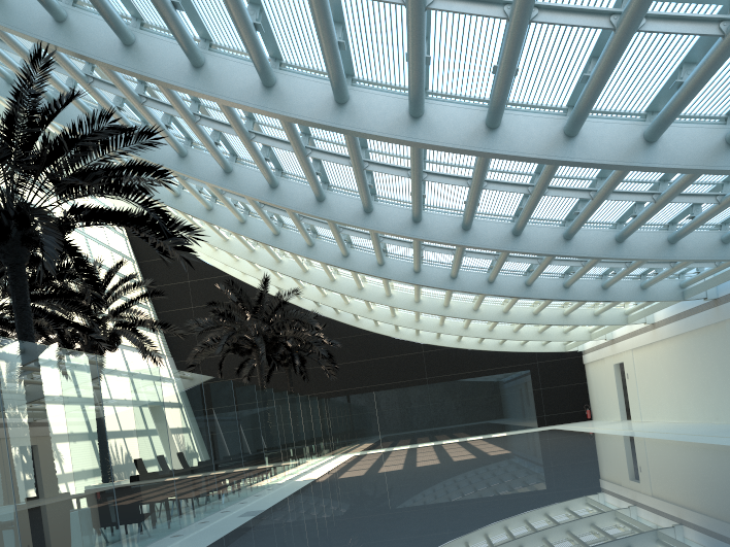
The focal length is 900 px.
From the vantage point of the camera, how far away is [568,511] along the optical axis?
10226 mm

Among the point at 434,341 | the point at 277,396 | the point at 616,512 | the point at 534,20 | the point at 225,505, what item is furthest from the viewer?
the point at 434,341

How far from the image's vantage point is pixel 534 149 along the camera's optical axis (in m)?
11.5

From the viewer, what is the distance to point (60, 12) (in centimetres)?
1200

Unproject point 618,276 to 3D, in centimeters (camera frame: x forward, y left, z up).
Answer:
(2155, -592, -11)

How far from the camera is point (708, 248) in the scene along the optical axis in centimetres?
1729

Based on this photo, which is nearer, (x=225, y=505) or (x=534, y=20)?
(x=534, y=20)

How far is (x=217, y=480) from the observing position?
1685 cm

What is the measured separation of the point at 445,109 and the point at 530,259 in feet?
31.2

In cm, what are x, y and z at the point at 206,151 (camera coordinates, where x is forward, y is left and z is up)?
(1890, 324, 243)

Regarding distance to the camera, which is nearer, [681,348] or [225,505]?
[225,505]

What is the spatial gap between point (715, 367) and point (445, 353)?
1888cm

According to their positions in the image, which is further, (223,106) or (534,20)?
(223,106)

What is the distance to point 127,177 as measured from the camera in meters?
13.8

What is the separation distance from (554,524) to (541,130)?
194 inches

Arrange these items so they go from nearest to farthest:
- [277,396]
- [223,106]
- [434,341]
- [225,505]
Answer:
[223,106] → [225,505] → [277,396] → [434,341]

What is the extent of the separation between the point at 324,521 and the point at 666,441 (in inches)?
420

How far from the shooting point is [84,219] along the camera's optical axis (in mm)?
12292

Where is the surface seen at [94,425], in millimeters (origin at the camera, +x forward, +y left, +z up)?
(10941, 3371, -1880)

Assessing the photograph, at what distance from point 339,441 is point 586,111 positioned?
103ft

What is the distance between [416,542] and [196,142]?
1116 centimetres

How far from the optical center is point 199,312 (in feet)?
141

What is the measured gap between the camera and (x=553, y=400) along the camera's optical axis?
4135cm
